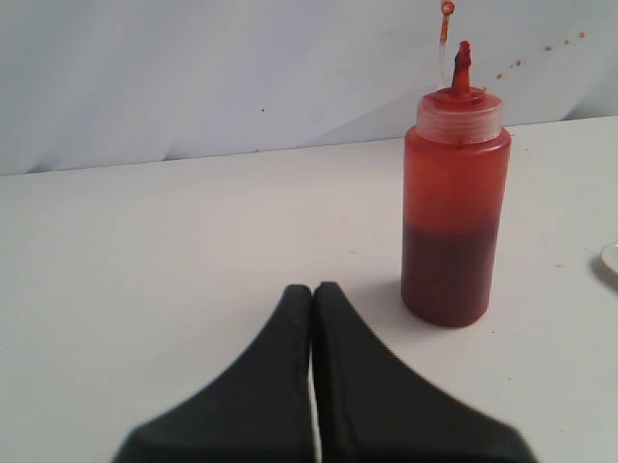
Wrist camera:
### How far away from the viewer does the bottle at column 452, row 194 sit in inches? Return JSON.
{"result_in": 12.4}

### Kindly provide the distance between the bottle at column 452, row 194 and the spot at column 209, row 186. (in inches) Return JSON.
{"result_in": 14.7}

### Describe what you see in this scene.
A red squeeze bottle with a pointed nozzle stands on a pale, mostly empty surface, with a plain light wall behind it. Dark gripper fingers reach in from the bottom of the view, and part of a pale object shows at the right edge.

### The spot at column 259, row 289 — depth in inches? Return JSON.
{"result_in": 16.8}

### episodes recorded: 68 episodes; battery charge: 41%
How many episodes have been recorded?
68 episodes have been recorded.

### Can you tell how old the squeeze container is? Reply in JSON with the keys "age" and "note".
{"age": null, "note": "The photo does not show how old the container is, so I can't tell."}

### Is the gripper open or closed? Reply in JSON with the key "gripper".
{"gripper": "closed"}

